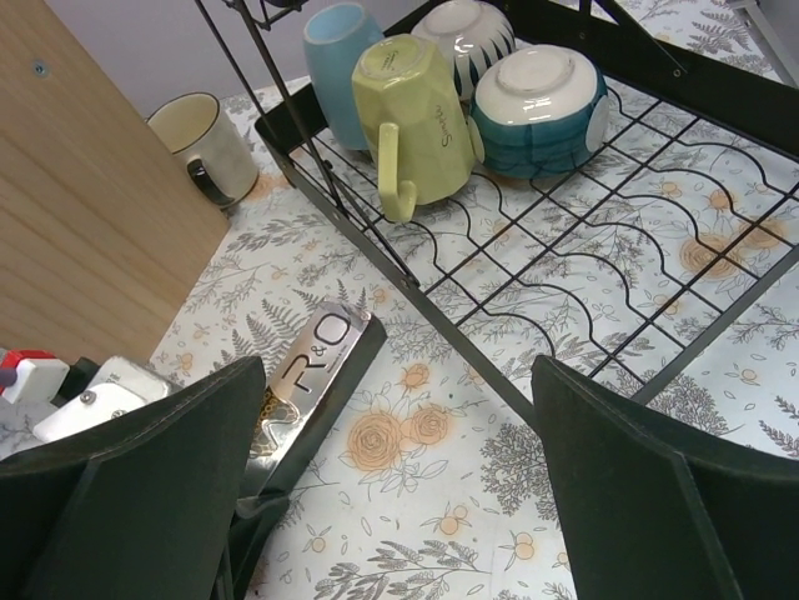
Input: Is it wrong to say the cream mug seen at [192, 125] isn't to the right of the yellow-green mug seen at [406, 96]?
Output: no
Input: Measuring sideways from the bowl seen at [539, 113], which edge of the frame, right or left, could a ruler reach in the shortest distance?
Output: right
